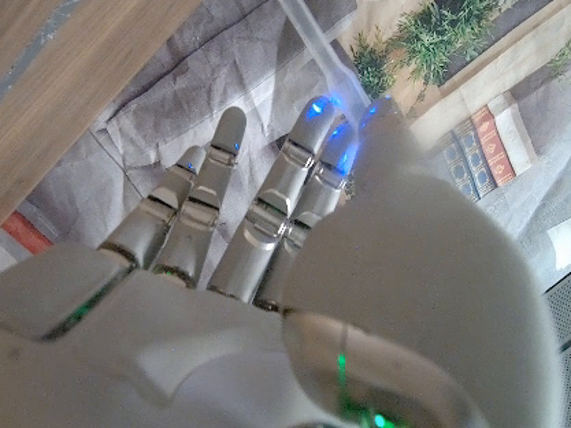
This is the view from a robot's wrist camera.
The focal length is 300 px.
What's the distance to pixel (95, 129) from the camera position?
466 mm

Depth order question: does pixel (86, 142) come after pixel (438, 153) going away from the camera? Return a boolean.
false

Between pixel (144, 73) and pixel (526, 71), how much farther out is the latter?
103 mm

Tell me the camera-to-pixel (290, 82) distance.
522 mm

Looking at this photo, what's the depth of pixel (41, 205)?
482 mm

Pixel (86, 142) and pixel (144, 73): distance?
144 mm

